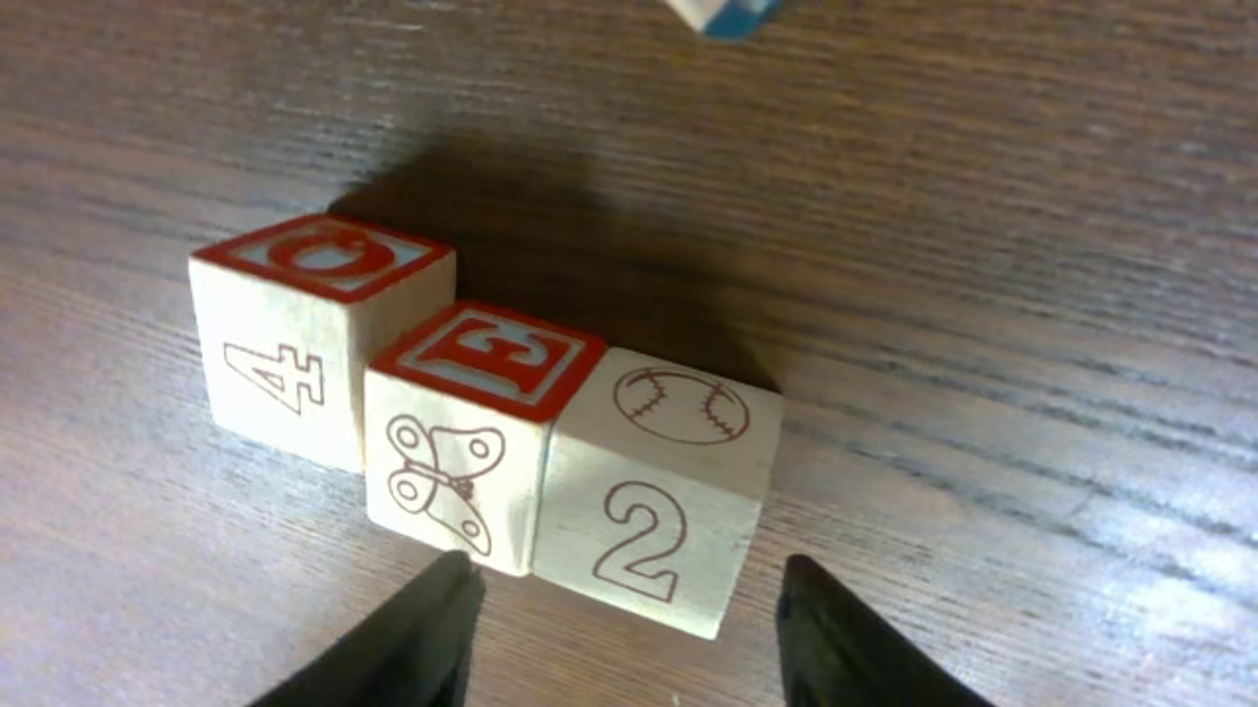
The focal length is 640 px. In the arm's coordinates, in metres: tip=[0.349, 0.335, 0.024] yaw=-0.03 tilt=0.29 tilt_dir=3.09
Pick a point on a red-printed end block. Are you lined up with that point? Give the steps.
Red-printed end block: pixel (486, 354)
Going straight down, the gripper lands at: (622, 585)
Offset right in the image ≈ -0.027 m
Offset up in the image ≈ 0.029 m
Image right, in the arm's axes = (cos(yaw), sin(yaw)) = (cos(-0.03), sin(-0.03)) = (1.000, -0.030)
Image up, in the arm's axes = (-sin(yaw), cos(yaw)) = (0.030, 1.000)
Move = offset right × image right + offset up × image up = -0.027 × (1.000, -0.030) + 0.029 × (0.030, 1.000) = (-0.026, 0.030) m
New position = tip + move = (0.349, 0.335) + (-0.026, 0.030) = (0.323, 0.365) m
Length of the move = √((-0.026)² + 0.030²) = 0.040 m
Lined up (within 0.02 m)? 0.040 ≥ 0.02, so no
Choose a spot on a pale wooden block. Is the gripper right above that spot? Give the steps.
Pale wooden block: pixel (311, 287)
Going straight down, the gripper lands at: (622, 585)
Offset right in the image ≈ -0.048 m
Offset up in the image ≈ 0.042 m
Image right, in the arm's axes = (cos(yaw), sin(yaw)) = (cos(-0.03), sin(-0.03)) = (1.000, -0.030)
Image up, in the arm's axes = (-sin(yaw), cos(yaw)) = (0.030, 1.000)
Move = offset right × image right + offset up × image up = -0.048 × (1.000, -0.030) + 0.042 × (0.030, 1.000) = (-0.047, 0.043) m
New position = tip + move = (0.349, 0.335) + (-0.047, 0.043) = (0.302, 0.378) m
Length of the move = √((-0.047)² + 0.043²) = 0.064 m
Lined up (within 0.02 m)? 0.064 ≥ 0.02, so no
